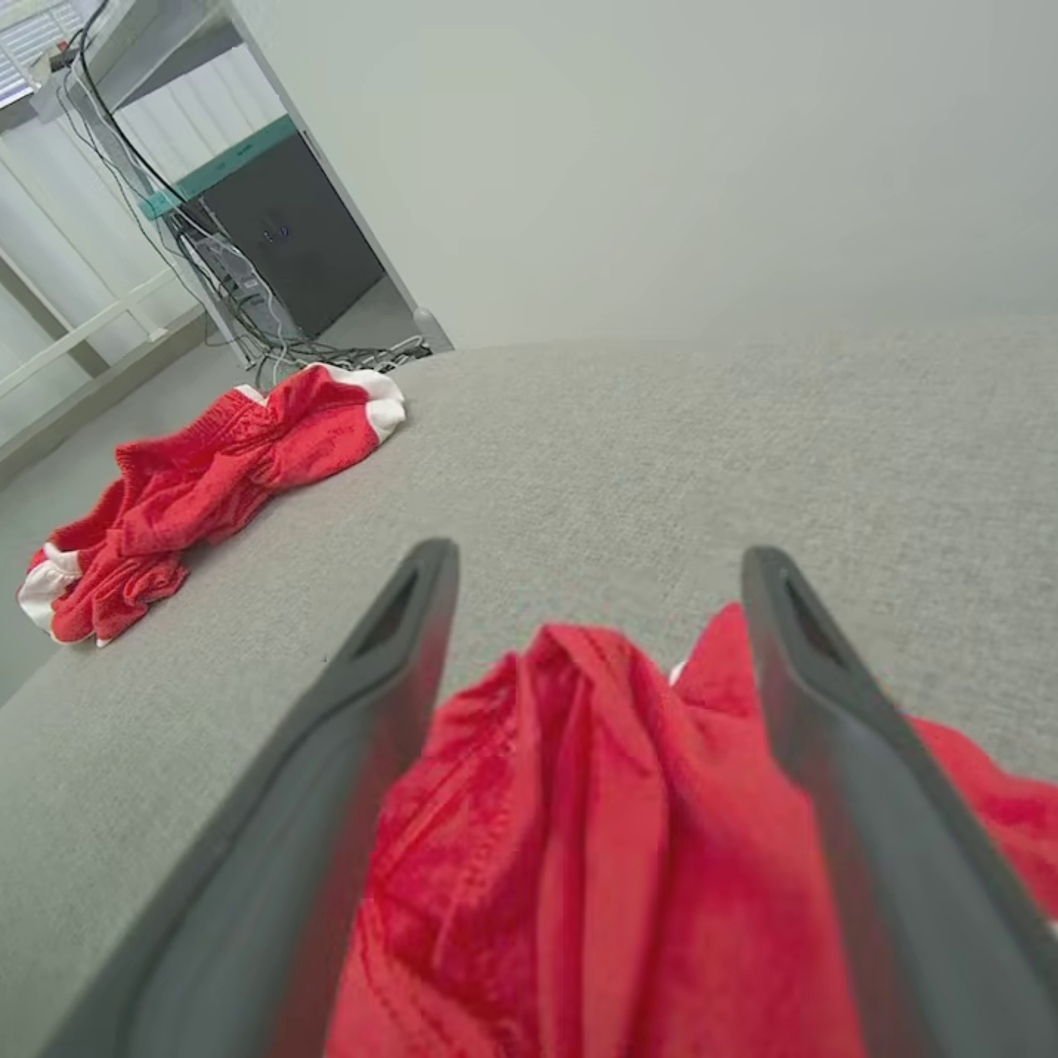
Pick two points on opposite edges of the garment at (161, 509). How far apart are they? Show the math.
Physical size ≈ 25.3 cm
Edge pixels: (23, 609), (355, 370)
Apparent size = √((355 - 23)² + (609 - 370)²) = 409 px
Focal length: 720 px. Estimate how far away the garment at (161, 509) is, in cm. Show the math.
Depth = focal length · physical size / apparent size = 720 · 25.3 / 409 = 44.5 cm
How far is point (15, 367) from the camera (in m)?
2.742
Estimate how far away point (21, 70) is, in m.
2.419
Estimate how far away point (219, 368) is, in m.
2.516
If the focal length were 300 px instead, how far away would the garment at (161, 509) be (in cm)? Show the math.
Depth = focal length · physical size / apparent size = 300 · 25.3 / 409 = 18.6 cm
